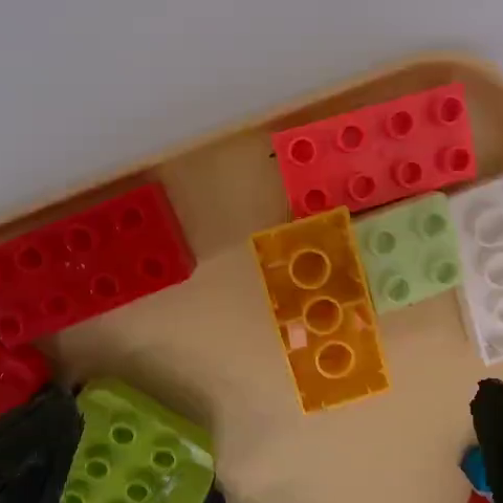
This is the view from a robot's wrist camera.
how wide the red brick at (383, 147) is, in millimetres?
Probably around 33 millimetres.
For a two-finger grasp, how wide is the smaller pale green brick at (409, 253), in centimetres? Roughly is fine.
Approximately 3 centimetres.
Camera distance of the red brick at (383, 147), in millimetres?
I'd estimate 134 millimetres.
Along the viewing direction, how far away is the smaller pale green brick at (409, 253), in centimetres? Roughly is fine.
It's 13 centimetres away.
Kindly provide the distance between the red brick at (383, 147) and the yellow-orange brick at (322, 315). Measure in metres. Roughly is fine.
That's roughly 0.06 metres.
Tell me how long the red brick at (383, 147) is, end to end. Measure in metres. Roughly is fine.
Around 0.06 metres, longest side.
